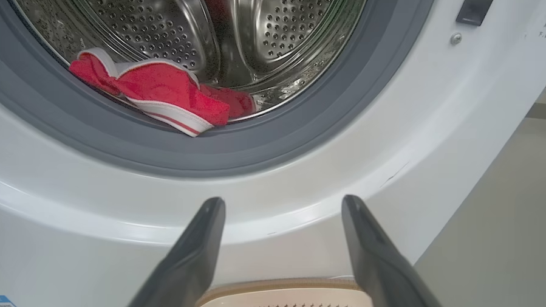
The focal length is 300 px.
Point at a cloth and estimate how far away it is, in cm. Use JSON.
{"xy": [159, 86], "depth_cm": 29.2}
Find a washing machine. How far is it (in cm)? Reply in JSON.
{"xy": [392, 45], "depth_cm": 22.6}
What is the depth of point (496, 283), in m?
0.612
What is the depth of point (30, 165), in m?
0.243
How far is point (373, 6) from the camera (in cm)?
23.2
